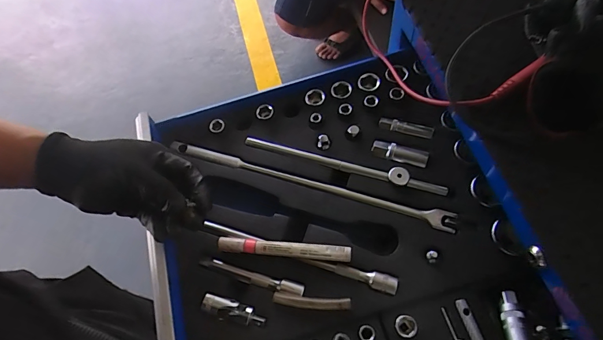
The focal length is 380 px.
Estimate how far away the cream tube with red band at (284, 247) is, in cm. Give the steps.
Edges: (216, 244), (351, 254)
Real span ≈ 14.6 cm
Span in the image = sqrt((351 - 216)^2 + (254 - 244)^2) = 135 px
Depth = focal length * real span / span in the image = 380 * 14.6 / 135 = 41.1 cm
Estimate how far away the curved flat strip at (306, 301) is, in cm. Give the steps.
Edges: (272, 298), (351, 306)
Real span ≈ 8.1 cm
Span in the image = sqrt((351 - 272)^2 + (306 - 298)^2) = 79 px
Depth = focal length * real span / span in the image = 380 * 8.1 / 79 = 39.0 cm
